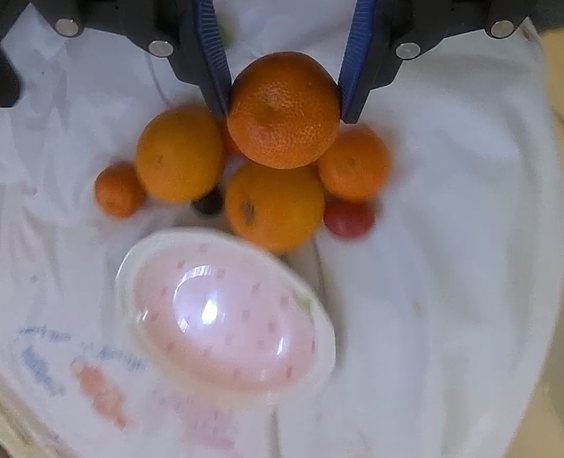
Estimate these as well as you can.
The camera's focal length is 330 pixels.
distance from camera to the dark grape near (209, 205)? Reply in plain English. The estimated depth of the dark grape near (209, 205) from the camera is 23.7 cm.
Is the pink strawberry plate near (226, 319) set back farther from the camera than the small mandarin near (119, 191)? yes
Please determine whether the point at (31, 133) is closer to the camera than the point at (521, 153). no
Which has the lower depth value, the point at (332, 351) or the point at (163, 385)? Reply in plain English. Between the point at (332, 351) and the point at (163, 385), the lens is nearest to the point at (332, 351).
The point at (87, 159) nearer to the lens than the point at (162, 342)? yes
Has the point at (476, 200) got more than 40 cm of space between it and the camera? no
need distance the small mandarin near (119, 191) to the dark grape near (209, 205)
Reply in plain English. distance from the small mandarin near (119, 191) to the dark grape near (209, 205) is roughly 7.4 cm
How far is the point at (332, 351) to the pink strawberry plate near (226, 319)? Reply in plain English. The point at (332, 351) and the pink strawberry plate near (226, 319) sit about 10.1 cm from each other.
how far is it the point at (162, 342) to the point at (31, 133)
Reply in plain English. The segment joining the point at (162, 342) and the point at (31, 133) has a length of 25.1 cm.
